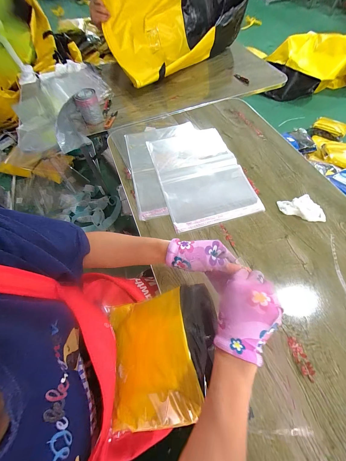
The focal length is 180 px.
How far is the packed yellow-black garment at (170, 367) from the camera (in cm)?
33.2
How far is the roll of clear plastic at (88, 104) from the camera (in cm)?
70.9
